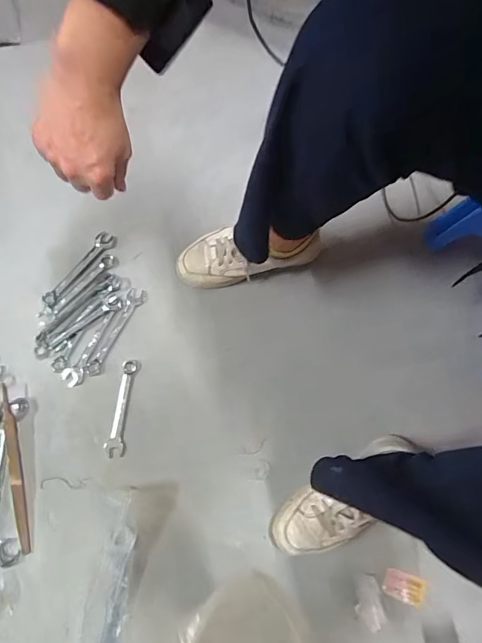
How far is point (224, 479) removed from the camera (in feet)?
1.987

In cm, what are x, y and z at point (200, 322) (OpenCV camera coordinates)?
(-6.7, 0.2, 65.6)

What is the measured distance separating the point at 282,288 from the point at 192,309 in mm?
152

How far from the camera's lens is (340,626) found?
22.14 inches

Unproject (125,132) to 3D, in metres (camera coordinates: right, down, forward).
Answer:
(-0.099, -0.160, 0.345)

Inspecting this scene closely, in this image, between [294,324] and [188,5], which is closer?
[188,5]

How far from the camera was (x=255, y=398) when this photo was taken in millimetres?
643

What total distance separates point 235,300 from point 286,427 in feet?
0.716

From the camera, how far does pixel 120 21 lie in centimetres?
28.5

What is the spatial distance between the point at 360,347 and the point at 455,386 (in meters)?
0.145

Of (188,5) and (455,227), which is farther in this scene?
(455,227)

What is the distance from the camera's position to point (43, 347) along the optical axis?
62.6cm

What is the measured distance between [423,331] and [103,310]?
50.7 cm

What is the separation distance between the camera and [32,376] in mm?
636

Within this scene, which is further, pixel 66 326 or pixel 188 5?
pixel 66 326

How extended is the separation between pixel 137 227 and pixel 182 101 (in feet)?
0.811

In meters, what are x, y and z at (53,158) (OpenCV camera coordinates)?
(-0.162, -0.141, 0.348)

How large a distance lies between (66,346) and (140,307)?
0.130m

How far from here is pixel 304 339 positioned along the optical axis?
2.168ft

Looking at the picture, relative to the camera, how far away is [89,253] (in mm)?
669

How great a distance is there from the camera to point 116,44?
29.4 cm
